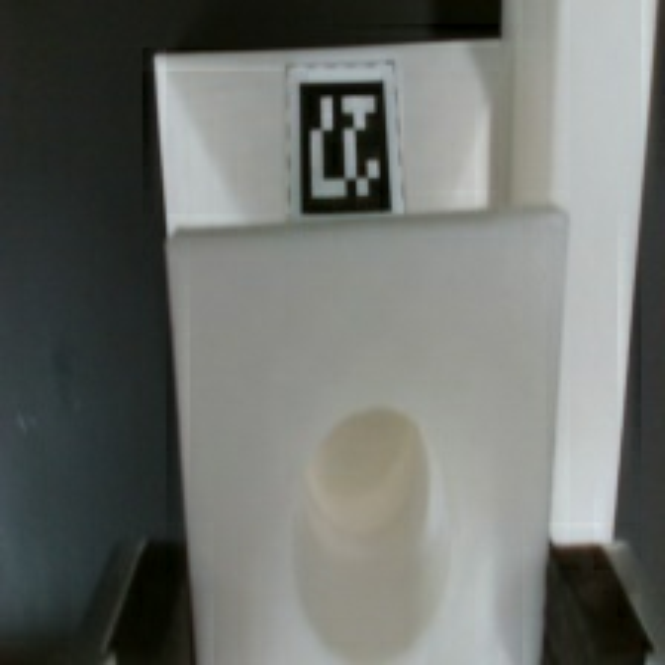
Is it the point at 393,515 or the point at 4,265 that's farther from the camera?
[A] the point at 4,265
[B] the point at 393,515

[A]

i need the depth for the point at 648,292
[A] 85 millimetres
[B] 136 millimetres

[B]

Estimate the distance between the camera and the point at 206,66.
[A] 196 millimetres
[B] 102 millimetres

[B]

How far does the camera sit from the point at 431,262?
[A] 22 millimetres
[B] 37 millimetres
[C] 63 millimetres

[C]

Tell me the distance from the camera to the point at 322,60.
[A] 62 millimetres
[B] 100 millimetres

[B]

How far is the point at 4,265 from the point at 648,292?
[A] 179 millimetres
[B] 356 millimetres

[A]

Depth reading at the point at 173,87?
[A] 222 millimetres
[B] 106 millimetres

[B]

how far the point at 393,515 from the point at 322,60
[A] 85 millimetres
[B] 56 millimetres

[B]

